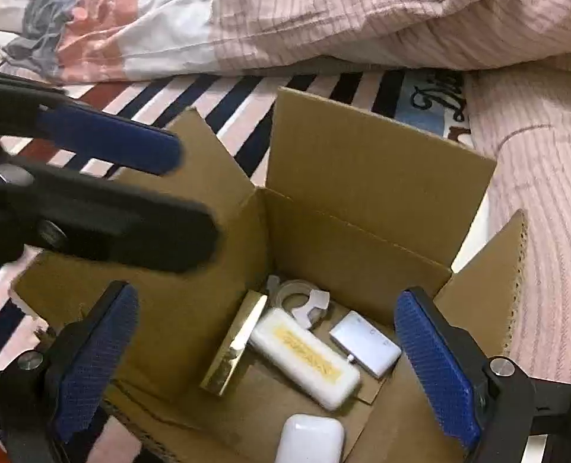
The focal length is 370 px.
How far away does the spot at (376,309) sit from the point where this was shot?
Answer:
Roughly 269 millimetres
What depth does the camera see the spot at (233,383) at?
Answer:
Roughly 260 millimetres
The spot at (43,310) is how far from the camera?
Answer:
Roughly 143 millimetres
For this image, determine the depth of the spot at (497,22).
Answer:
Roughly 326 millimetres
